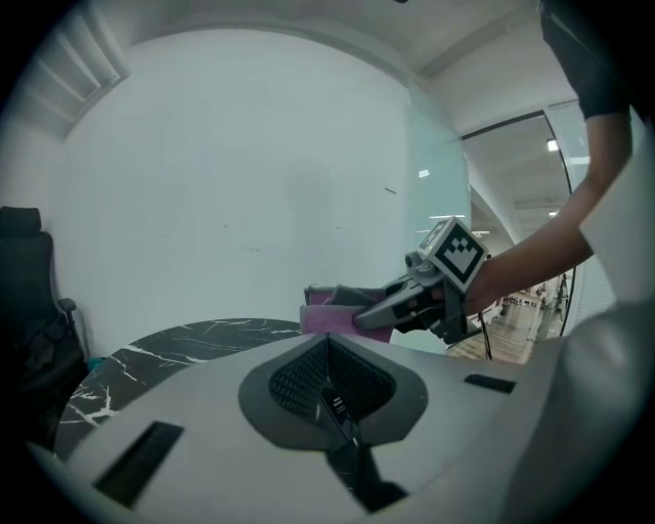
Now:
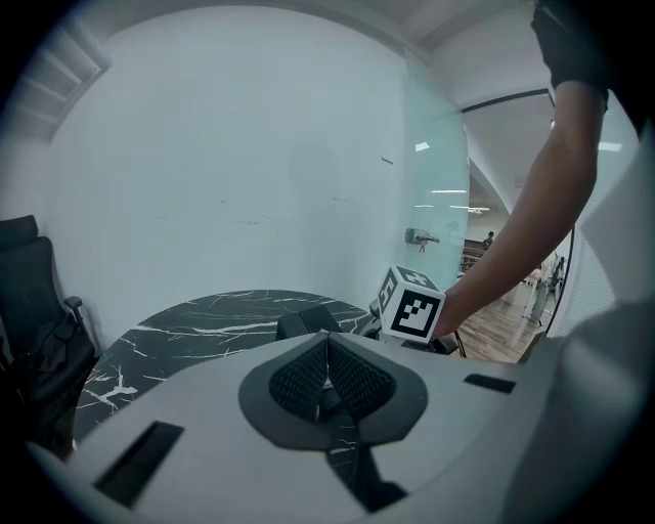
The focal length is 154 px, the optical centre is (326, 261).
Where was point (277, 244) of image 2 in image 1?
[278, 272]
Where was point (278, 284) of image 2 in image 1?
[277, 313]
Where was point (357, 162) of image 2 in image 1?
[360, 191]
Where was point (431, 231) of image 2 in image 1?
hidden
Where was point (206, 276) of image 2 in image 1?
[203, 301]
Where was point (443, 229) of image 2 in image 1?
hidden
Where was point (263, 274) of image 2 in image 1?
[262, 303]
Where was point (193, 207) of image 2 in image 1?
[195, 229]
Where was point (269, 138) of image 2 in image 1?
[274, 166]
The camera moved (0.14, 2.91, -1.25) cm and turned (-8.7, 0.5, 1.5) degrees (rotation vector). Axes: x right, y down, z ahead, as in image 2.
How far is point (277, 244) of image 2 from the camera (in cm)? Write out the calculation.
In image 1: (278, 272)
Lens distortion: small
With the camera's turn undone = (278, 272) rotated by (8.7, -0.5, -1.5) degrees = (277, 250)
Disparity in y = 250 − 244 = 6 px, too small to triangulate
Depth by eye ≈ 61.4 cm
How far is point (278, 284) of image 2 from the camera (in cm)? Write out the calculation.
In image 1: (277, 313)
Lens distortion: small
With the camera's turn undone = (277, 313) rotated by (8.7, -0.5, -1.5) degrees = (278, 289)
Disparity in y = 289 − 284 = 5 px, too small to triangulate
Depth by eye ≈ 64.7 cm
